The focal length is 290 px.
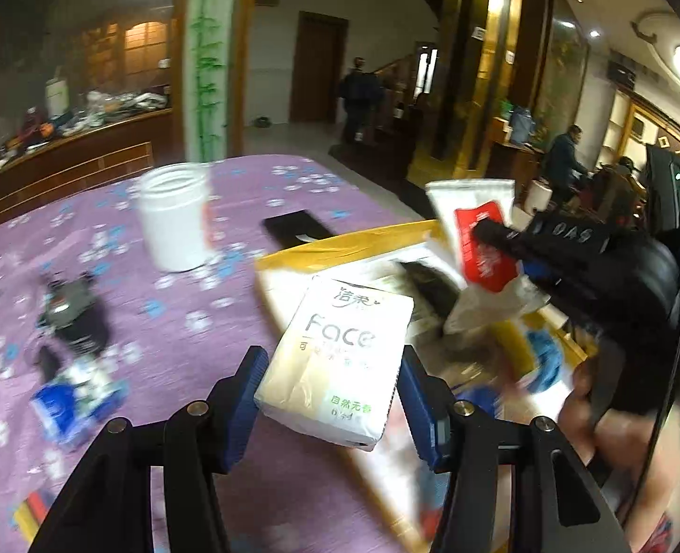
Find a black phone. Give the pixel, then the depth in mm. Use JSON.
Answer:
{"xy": [295, 227], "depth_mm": 392}

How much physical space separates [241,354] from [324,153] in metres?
3.26

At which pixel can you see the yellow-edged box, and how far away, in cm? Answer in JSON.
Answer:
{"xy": [340, 248], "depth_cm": 30.3}

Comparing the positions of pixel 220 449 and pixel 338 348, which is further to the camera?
pixel 338 348

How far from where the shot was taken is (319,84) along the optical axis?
13.437 feet

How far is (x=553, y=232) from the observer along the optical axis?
0.11 m

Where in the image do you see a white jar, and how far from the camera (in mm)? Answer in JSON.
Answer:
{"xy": [173, 218], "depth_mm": 258}

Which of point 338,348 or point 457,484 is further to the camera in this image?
point 338,348

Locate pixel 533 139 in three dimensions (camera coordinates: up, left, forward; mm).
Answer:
(1435, -2063, 2322)

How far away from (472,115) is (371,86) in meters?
1.43

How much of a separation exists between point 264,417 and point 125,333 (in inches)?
6.29

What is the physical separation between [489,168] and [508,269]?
258.4 centimetres

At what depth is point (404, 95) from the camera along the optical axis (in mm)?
3168

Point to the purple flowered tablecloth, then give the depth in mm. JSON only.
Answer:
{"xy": [166, 321], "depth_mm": 239}

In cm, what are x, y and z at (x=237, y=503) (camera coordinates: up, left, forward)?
(-14.9, 6.5, 13.8)

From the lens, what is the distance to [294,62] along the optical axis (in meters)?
3.64

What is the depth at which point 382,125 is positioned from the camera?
3126 millimetres

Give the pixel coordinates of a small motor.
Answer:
(74,317)

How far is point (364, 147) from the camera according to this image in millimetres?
2931

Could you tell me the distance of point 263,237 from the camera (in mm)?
373

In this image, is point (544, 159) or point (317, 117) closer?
point (544, 159)

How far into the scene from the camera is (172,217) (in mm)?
257
